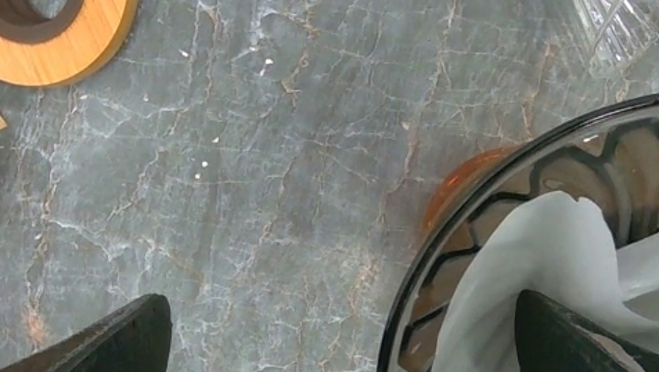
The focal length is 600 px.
distance from camera to the point at (50,250)? Reply in plain English.
As far as I can tell, the point at (50,250) is 12.8 inches from the camera.
I'd like to know the distance between the point at (374,22) and the point at (416,237). Reply in plain English.
The actual distance between the point at (374,22) and the point at (416,237) is close to 4.2 inches.
Depth reading at the point at (483,213)? Reply in plain English.
The point at (483,213) sits 5.7 inches from the camera.
